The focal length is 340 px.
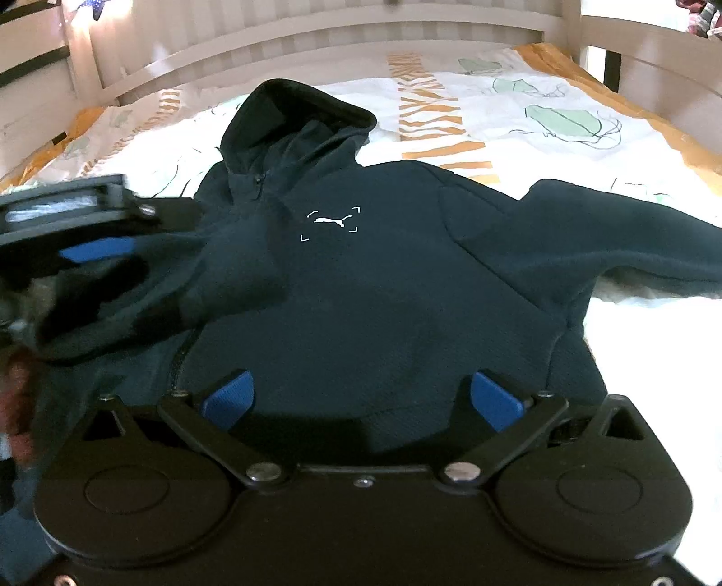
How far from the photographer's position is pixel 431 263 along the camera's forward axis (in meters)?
0.200

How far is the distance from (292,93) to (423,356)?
15.42 inches

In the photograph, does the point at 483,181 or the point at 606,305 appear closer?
the point at 606,305

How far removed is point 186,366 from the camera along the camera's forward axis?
17.1cm

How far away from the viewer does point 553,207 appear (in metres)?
0.180

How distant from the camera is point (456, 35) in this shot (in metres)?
0.823

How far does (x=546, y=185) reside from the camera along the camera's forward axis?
0.627 ft

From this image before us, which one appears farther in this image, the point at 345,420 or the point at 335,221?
the point at 335,221

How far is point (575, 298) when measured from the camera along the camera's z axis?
156 mm

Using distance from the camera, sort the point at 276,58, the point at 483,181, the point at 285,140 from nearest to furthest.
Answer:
the point at 483,181 → the point at 285,140 → the point at 276,58

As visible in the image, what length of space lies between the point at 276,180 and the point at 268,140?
0.153 meters

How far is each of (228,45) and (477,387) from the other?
4.180 feet

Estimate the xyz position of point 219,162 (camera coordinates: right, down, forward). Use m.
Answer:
(-0.175, -0.161, 0.354)

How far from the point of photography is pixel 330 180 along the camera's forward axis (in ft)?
0.951

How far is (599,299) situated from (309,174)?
26.5cm

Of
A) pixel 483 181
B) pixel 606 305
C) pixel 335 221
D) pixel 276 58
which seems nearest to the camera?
pixel 606 305

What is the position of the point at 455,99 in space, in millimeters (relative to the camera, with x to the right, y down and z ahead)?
(155, -340, 493)

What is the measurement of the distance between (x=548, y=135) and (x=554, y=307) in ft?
1.080

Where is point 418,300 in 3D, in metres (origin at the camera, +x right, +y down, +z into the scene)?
(0.028, 0.002, 0.179)

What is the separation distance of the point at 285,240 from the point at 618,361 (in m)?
0.232

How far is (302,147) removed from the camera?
0.357m

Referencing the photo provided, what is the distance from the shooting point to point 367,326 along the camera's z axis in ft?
0.564

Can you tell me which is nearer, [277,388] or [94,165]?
[277,388]
